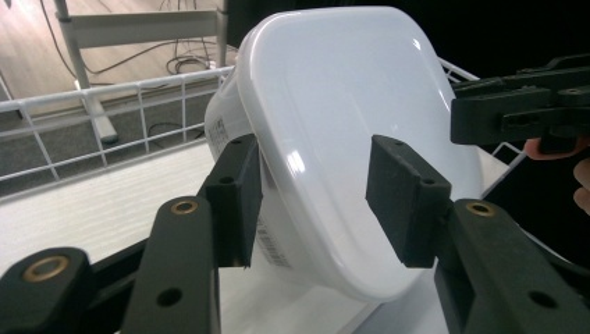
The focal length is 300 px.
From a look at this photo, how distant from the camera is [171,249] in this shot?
6.3cm

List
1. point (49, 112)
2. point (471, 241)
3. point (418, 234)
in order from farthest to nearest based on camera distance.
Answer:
1. point (49, 112)
2. point (418, 234)
3. point (471, 241)

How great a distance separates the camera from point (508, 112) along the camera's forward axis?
13.9 cm

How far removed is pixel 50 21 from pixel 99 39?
941 mm

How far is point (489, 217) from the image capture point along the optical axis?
7.2cm

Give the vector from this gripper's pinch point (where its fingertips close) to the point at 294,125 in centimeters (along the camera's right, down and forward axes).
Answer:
(-1.0, -2.2, 3.7)

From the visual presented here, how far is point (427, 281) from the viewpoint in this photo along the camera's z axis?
40.2cm

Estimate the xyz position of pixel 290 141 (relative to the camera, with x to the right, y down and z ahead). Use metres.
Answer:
(-0.002, -0.012, 0.144)

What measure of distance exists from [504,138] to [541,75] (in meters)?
0.055

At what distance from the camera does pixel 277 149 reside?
0.460 feet

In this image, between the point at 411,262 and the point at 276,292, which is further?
the point at 276,292

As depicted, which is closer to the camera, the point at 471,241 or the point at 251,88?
the point at 471,241

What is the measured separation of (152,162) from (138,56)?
1.743 metres

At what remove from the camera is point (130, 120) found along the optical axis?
4.903 ft

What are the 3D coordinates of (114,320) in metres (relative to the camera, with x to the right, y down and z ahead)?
(-0.041, 0.035, 0.069)

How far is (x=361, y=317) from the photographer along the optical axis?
0.333 meters

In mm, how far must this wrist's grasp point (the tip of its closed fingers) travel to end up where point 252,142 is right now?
29

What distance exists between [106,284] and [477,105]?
157 mm

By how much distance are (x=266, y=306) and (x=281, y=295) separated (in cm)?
2.1

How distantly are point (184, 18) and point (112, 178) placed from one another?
1.151 meters

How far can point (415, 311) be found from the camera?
0.370 metres

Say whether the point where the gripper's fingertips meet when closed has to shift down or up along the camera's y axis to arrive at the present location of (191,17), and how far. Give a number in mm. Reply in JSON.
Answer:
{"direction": "up", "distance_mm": 666}

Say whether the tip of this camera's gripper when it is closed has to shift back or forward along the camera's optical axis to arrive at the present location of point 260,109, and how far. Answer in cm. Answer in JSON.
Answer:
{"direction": "forward", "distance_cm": 3.0}

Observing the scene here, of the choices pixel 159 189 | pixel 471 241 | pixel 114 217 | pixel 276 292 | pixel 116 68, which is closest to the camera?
pixel 471 241

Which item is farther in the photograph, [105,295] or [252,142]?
[252,142]

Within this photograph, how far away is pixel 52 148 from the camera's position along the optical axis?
1272mm

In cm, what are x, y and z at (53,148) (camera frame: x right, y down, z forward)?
(-102.7, -8.1, 127.3)
